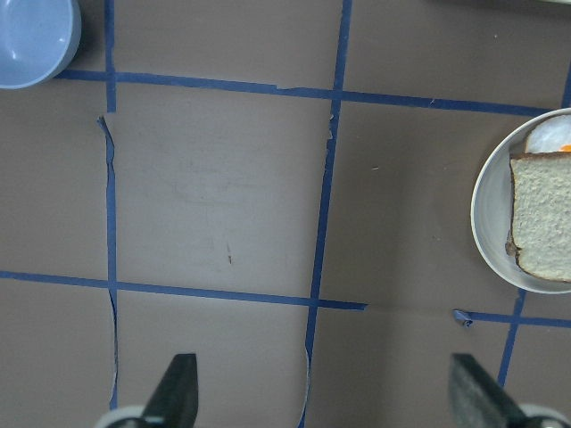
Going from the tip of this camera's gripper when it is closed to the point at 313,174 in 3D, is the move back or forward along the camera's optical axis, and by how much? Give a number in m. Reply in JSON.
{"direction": "forward", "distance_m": 0.294}

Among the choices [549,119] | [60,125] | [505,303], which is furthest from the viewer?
[505,303]

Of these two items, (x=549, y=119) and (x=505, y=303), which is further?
(x=505, y=303)

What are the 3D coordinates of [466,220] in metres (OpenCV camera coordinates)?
(0.200, 0.006, 0.464)

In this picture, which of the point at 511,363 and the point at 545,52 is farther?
the point at 511,363

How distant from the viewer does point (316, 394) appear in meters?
0.518

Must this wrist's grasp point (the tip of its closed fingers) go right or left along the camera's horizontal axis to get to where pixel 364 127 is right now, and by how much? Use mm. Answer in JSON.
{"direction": "right", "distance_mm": 69}

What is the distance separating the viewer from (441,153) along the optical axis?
1.466 feet

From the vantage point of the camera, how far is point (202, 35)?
1.389ft

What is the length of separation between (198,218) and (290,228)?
0.105 metres

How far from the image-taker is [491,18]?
0.414 meters

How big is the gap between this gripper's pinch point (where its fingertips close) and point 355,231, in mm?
317

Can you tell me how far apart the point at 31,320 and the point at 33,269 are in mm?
67

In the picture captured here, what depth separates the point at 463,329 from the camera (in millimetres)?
494

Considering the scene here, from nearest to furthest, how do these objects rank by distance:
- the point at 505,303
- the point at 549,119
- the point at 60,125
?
the point at 549,119 → the point at 60,125 → the point at 505,303

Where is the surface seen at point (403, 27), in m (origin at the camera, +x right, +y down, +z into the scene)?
(0.117, -0.190, 0.418)

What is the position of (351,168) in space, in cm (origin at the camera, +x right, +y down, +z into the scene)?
(6.9, -5.1, 45.2)

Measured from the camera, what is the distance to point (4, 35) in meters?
0.419

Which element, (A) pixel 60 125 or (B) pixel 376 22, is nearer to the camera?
(B) pixel 376 22

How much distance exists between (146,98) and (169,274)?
0.199 meters

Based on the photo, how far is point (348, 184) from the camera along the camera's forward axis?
45.6cm

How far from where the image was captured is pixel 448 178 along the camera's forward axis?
1.488 ft

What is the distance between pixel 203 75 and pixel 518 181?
1.105 ft

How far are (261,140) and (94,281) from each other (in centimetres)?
26.0

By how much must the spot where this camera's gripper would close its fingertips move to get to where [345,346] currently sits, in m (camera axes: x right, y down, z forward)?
(0.058, 0.101, 0.342)

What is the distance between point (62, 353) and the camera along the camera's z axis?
1.682 ft

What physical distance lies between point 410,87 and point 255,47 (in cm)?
16.6
